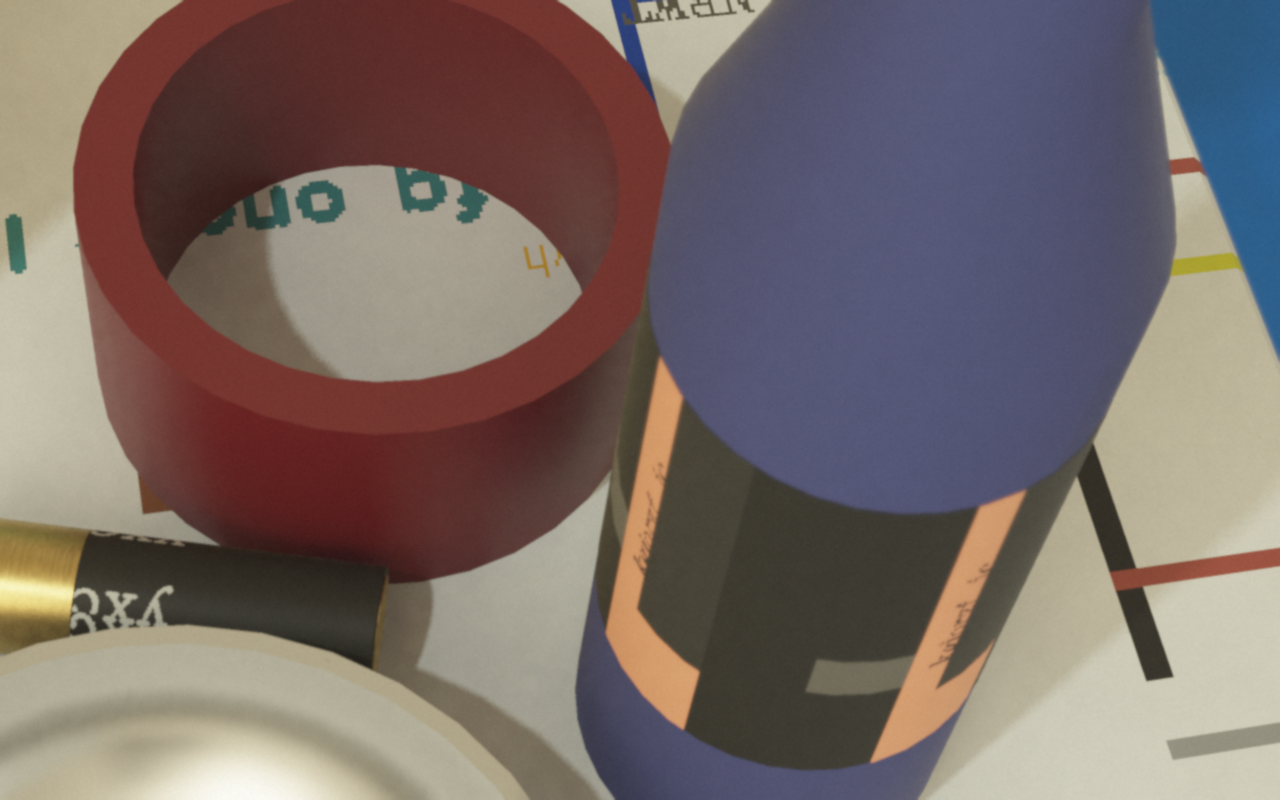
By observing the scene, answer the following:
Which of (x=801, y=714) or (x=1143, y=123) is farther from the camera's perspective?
(x=801, y=714)

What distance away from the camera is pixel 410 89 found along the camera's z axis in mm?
448

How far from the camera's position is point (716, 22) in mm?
492

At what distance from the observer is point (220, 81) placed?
428mm

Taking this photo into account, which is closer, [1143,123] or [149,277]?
[1143,123]

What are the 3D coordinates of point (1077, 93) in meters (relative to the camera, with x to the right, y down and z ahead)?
(0.044, -0.031, 0.263)

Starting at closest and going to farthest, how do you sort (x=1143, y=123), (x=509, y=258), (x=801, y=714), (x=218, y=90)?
(x=1143, y=123) < (x=801, y=714) < (x=218, y=90) < (x=509, y=258)

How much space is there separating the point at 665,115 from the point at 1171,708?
0.14 meters

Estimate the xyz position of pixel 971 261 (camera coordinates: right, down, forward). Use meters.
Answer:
(0.035, -0.015, 0.273)

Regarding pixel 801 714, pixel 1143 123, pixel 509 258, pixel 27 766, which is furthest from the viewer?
pixel 509 258

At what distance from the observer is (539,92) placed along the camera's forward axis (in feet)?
1.42

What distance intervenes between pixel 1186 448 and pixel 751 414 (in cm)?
17.4

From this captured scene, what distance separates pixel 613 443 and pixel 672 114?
7.9 centimetres

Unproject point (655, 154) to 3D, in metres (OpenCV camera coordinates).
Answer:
(0.002, -0.039, 0.414)

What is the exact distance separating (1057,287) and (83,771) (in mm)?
180

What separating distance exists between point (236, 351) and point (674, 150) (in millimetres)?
110

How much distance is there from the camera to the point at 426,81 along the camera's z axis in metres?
0.45

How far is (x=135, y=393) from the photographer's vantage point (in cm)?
40.3

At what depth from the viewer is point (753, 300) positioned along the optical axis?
0.29 meters

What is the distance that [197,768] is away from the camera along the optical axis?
38.9 cm

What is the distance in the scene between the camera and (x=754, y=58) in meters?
0.28

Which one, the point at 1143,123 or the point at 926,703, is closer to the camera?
the point at 1143,123

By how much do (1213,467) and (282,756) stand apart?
0.560 feet
